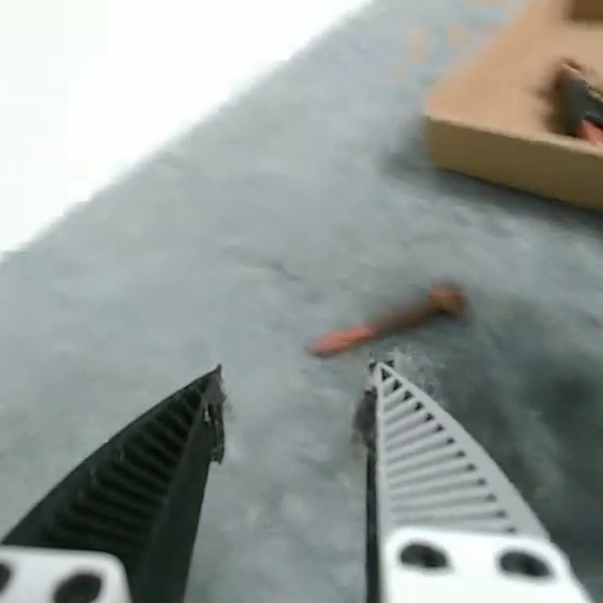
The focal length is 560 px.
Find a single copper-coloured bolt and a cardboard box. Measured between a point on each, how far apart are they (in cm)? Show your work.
Single copper-coloured bolt: pixel (387, 322), depth: about 27.1 cm
Cardboard box: pixel (525, 157), depth: about 27.5 cm
Gap in the image plane: about 10.4 cm
Depth gap = 27.5 - 27.1 = 0.4 cm
Total distance = sqrt(gap in the image plane^2 + depth gap^2) = sqrt(10.4^2 + 0.4^2) = 10.4 cm
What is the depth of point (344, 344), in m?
0.28
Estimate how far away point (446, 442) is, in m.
0.10
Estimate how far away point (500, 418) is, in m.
0.23
